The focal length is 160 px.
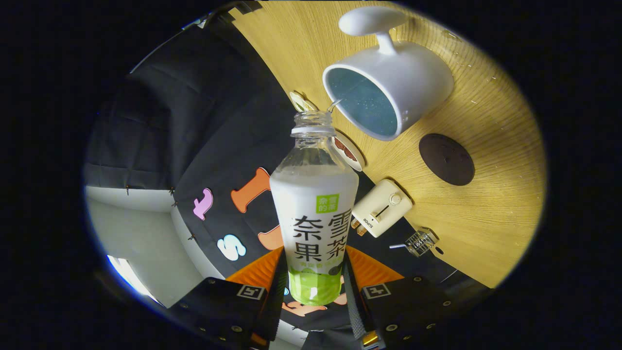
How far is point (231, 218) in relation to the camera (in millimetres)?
772

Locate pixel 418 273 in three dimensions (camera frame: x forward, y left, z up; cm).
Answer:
(51.5, -50.1, -51.1)

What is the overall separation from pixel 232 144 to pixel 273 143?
0.28 m

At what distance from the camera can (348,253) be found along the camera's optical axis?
122mm

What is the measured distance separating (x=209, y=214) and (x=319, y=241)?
3.330 feet

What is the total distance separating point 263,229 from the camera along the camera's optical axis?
0.71m

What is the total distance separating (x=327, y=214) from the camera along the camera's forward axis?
0.09 metres

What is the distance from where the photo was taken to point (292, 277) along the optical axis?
115 millimetres

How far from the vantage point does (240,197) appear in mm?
769

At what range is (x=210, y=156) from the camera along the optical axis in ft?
2.84

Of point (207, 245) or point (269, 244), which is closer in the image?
point (269, 244)

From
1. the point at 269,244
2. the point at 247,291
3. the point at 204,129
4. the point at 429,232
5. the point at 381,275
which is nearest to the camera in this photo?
the point at 247,291

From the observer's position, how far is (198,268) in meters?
1.22

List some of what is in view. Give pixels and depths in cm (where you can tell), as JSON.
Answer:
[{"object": "dark round coaster", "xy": [446, 159]}, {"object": "bottle", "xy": [314, 214], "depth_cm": 8.6}, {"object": "cup", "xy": [389, 85]}, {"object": "knob", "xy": [395, 199], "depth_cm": 35.2}, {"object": "wooden counter", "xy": [491, 194]}]

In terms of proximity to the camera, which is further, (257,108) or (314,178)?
(257,108)

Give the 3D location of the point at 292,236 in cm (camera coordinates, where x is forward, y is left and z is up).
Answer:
(9.7, 1.4, -4.1)

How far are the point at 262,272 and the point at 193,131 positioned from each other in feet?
3.56

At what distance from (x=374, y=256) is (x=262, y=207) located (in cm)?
57.5
